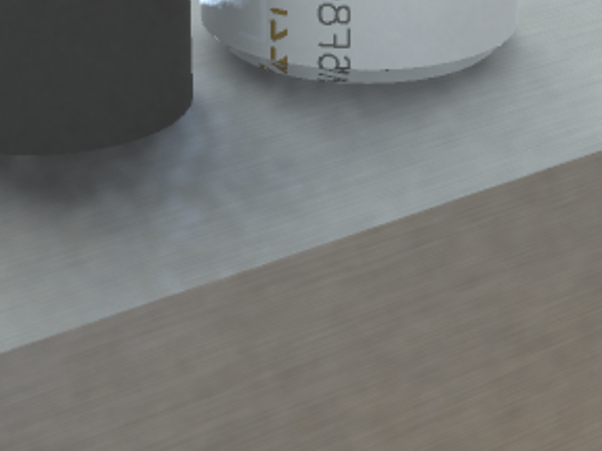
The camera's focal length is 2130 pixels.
1. So how far away from us is point 1,311 in this picture? No need to be exact.
446 millimetres.
2. Estimate the distance between the camera and point 225,233. No need to be exact.
480 millimetres.
3. Point 445,225 and point 529,328: distance? No need to be exact.
47 millimetres.
4. How far does point 445,225 lie from the point of view of this shot? No need to be exact.
498 millimetres.
5. Please give distance of point 319,231 from point 1,311. No need to be exact.
77 millimetres.
